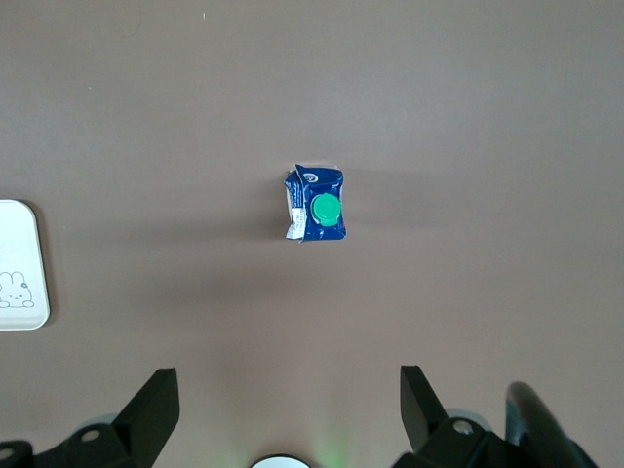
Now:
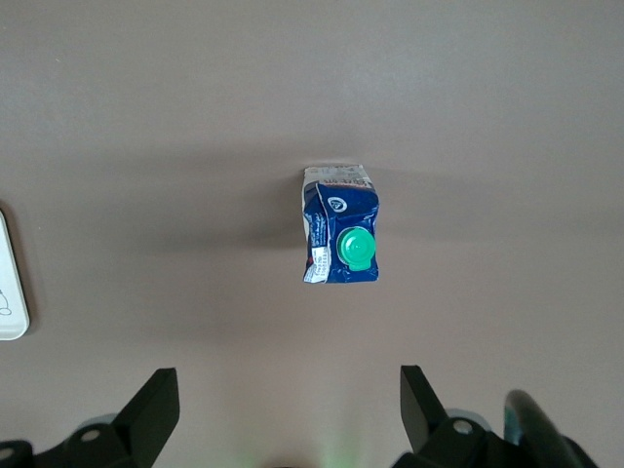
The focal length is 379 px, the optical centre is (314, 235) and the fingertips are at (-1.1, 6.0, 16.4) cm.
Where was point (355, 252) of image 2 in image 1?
[324, 210]
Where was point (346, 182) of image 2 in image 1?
[319, 167]
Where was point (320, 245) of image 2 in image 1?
[297, 206]
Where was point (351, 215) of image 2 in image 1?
[321, 184]
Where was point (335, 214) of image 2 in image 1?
[309, 183]
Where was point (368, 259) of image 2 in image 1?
[335, 217]
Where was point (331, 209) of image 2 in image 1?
[306, 180]
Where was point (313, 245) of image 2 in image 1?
[292, 206]
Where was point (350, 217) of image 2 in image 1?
[320, 185]
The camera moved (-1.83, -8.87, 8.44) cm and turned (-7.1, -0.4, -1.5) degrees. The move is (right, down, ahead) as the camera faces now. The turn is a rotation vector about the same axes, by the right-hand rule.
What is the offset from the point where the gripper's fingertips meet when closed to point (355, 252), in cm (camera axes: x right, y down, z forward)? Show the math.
Match in image 1: (324, 210)
Lens distortion: small
Without the rotation = (324, 210) rotated by (7.1, 0.4, 1.5) degrees = (328, 163)
Disparity in y = 163 - 252 = -89 px
Pixels from centre = 163 - 235 = -72 px
Depth = (focal length · move down - pixels from centre · move ahead) / disparity = (379 · (-8.87) - (-72) · 8.44) / (-89) = (-3361.73 - (-607.68)) / (-89) = -2754.05 / (-89) = 30.9 cm
Right of the camera = (x - centre x) · depth / focal length = (355 - 314) · 30.9 / 379 = 3.3 cm
Down from the camera = (y - centre y) · depth / focal length = (252 - 235) · 30.9 / 379 = 1.4 cm
Offset = (right, down, depth) - fingertips = (3.3, 1.4, 30.9) - (-1.1, 6.0, 16.4) = (4.4, -4.6, 14.5) cm
Between the fingers? no
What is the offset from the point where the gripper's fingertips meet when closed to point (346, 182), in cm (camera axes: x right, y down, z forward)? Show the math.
Match in image 1: (319, 167)
Lens distortion: small
Without the rotation = (319, 167) rotated by (7.1, 0.4, 1.5) degrees = (324, 117)
Disparity in y = 117 - 182 = -65 px
Pixels from centre = 117 - 235 = -118 px
Depth = (focal length · move down - pixels from centre · move ahead) / disparity = (379 · (-8.87) - (-118) · 8.44) / (-65) = (-3361.73 - (-995.92)) / (-65) = -2365.81 / (-65) = 36.4 cm
Right of the camera = (x - centre x) · depth / focal length = (346 - 314) · 36.4 / 379 = 3.1 cm
Down from the camera = (y - centre y) · depth / focal length = (182 - 235) · 36.4 / 379 = -5.1 cm
Offset = (right, down, depth) - fingertips = (3.1, -5.1, 36.4) - (-1.1, 6.0, 16.4) = (4.2, -11.1, 20.0) cm
Between the fingers? no
